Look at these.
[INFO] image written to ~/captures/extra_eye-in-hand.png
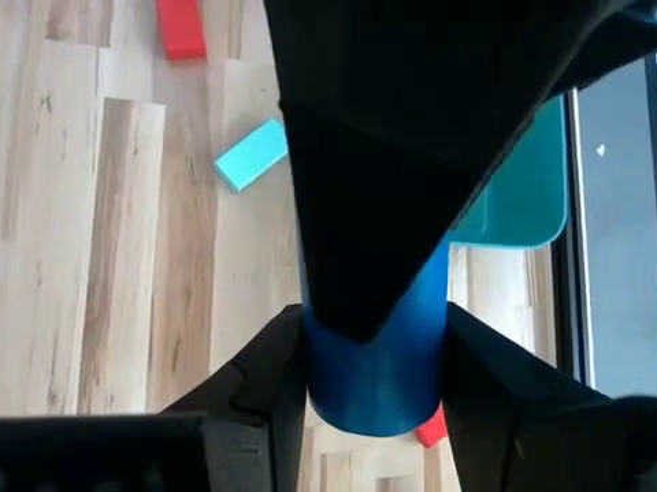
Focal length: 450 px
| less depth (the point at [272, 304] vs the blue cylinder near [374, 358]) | the blue cylinder near [374, 358] |
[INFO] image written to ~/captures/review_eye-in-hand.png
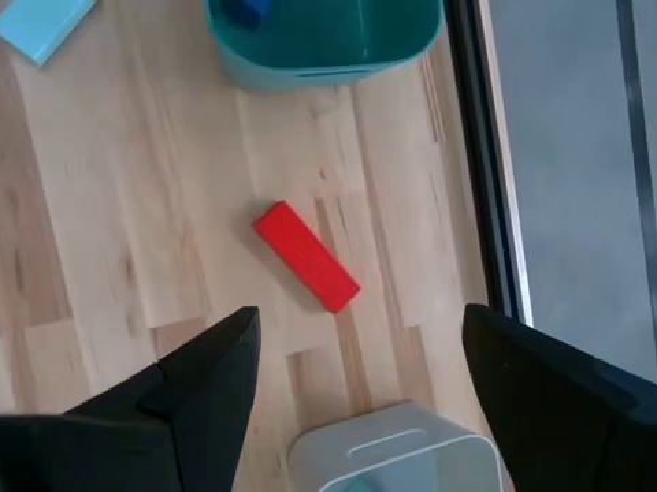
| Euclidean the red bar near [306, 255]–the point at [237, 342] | 24cm |
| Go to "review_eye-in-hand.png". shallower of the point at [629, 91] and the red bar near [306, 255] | the red bar near [306, 255] |
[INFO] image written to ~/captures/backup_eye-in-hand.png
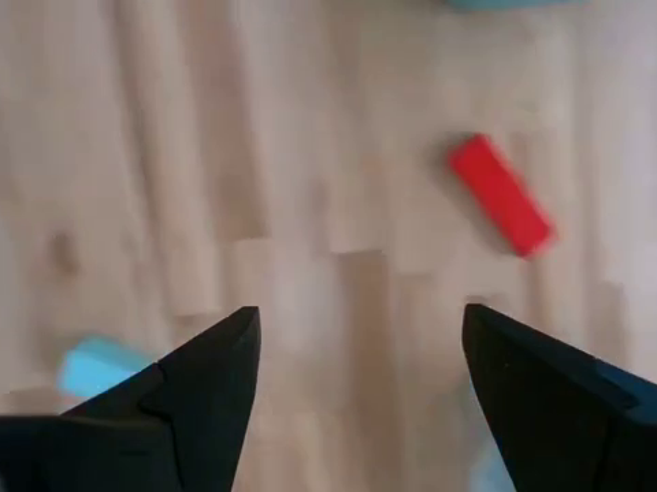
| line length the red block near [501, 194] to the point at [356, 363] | 16cm |
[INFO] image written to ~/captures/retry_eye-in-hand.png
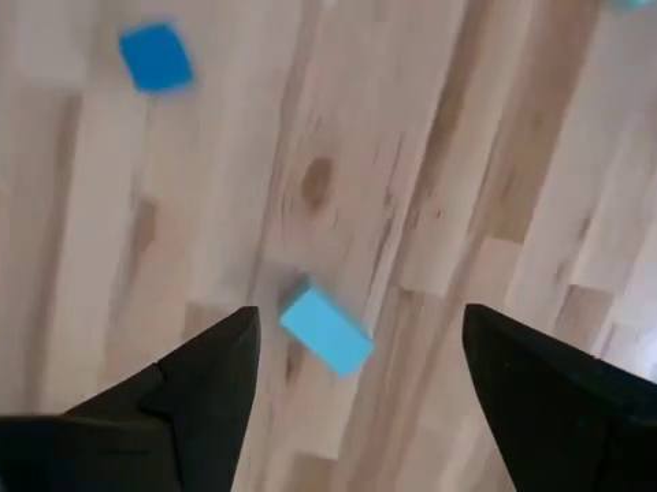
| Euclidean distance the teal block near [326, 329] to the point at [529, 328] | 21cm |
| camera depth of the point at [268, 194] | 30cm |
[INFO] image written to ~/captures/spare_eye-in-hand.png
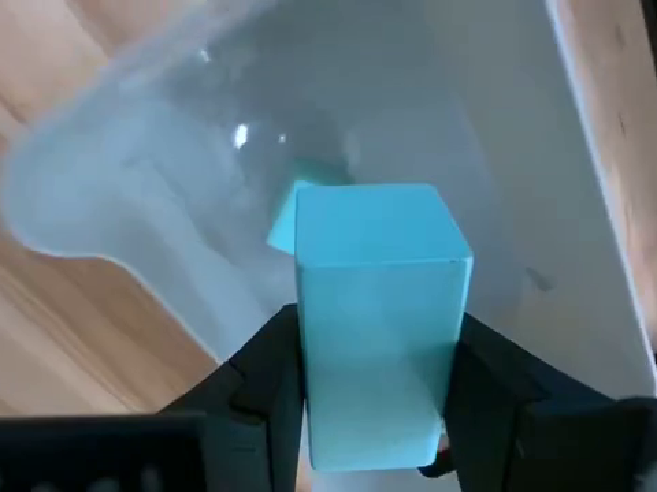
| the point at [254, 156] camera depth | 19cm |
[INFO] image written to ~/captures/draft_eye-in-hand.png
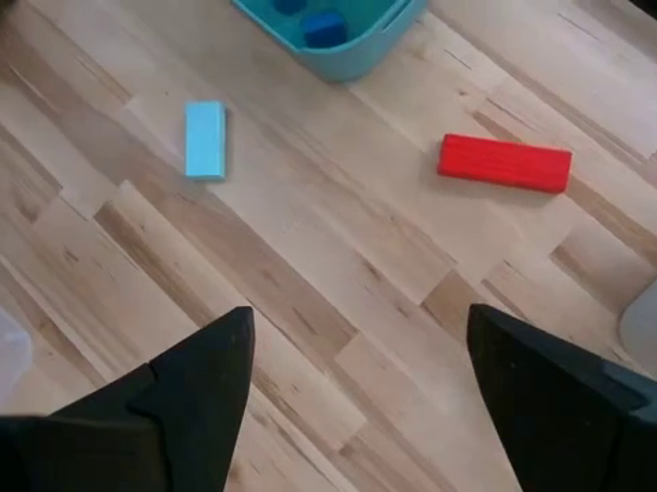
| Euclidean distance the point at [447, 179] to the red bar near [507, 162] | 4cm |
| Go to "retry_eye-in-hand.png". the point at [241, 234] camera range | 30cm |
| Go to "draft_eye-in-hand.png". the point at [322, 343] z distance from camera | 34cm |
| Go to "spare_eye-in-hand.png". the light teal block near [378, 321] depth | 8cm |
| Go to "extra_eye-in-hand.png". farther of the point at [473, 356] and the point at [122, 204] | the point at [122, 204] |
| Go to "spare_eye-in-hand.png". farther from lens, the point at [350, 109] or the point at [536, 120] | the point at [350, 109] |
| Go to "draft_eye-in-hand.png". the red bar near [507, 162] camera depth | 32cm |
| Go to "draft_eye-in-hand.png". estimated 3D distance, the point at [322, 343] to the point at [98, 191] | 23cm |
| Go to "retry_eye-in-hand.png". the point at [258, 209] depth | 30cm |
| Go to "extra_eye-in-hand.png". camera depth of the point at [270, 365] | 7cm |
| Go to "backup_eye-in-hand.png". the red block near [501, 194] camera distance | 30cm |
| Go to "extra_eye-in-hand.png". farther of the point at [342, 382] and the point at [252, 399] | the point at [342, 382] |
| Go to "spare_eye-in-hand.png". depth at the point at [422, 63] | 18cm |
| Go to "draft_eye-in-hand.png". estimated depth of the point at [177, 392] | 6cm |
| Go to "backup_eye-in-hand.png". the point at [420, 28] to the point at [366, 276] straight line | 18cm |
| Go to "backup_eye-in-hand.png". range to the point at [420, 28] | 30cm |
